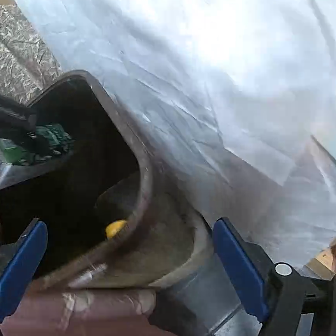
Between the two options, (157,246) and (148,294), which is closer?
(157,246)

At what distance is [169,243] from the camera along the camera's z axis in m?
0.298

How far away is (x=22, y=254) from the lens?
80 millimetres

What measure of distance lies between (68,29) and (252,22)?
38.5cm

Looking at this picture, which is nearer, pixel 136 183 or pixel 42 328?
pixel 42 328

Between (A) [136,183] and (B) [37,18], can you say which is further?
(A) [136,183]

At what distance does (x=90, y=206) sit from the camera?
55.2 cm

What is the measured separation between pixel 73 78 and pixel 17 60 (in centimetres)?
50.9

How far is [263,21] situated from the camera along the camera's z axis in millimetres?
100

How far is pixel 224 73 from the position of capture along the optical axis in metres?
0.141

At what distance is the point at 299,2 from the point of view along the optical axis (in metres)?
0.078

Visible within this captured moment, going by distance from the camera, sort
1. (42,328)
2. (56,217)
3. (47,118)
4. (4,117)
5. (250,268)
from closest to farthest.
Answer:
(250,268) < (4,117) < (42,328) < (47,118) < (56,217)

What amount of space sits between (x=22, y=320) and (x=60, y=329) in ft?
0.198

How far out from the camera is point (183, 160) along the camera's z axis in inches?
13.36

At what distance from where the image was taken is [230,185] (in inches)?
10.61

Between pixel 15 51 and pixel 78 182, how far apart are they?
528mm

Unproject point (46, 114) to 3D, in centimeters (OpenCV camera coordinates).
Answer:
(-20.1, -8.9, 35.7)

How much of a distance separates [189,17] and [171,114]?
128mm

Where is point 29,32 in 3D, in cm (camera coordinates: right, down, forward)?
(-45.4, -46.1, 61.5)

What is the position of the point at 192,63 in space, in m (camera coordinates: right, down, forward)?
(0.019, -0.073, 0.157)

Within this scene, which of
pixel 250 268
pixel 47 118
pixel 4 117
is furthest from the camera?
pixel 47 118

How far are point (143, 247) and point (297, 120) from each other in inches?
7.30

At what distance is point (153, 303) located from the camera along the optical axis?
0.457m
